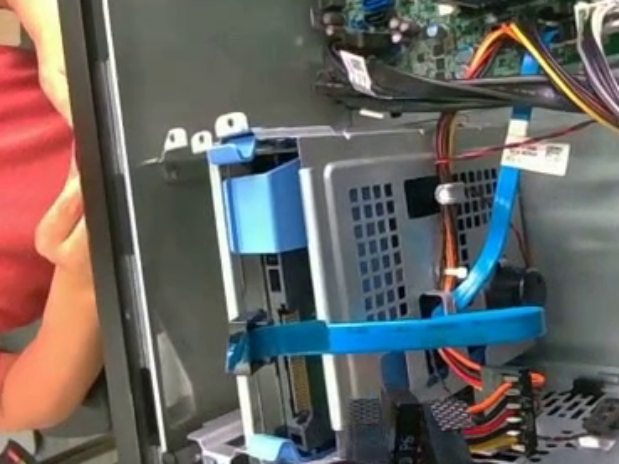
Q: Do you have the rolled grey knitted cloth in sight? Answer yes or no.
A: no
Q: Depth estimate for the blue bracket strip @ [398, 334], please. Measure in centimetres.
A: 17.1
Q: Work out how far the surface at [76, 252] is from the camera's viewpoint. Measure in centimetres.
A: 53.6
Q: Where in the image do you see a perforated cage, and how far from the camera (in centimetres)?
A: [364, 242], 24.0 centimeters
